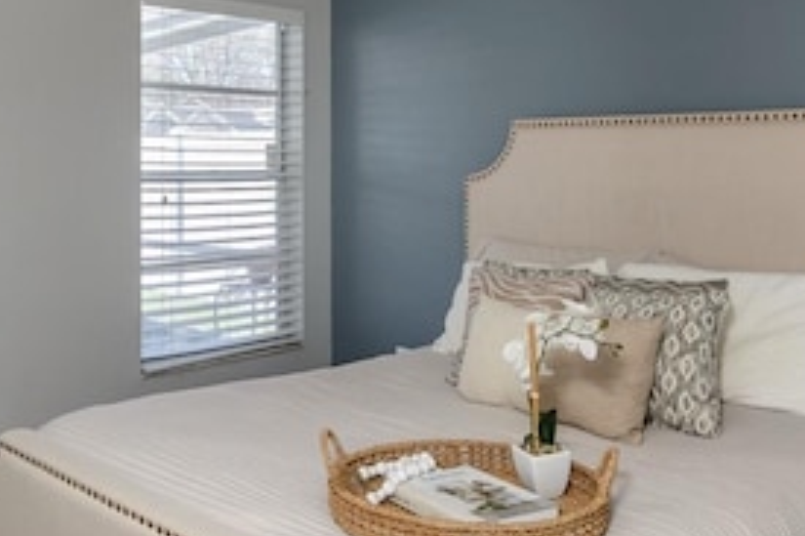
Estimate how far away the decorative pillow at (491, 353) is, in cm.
271.7
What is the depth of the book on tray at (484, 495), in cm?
179.9
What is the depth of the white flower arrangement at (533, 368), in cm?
193.4
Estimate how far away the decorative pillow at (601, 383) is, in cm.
238.5
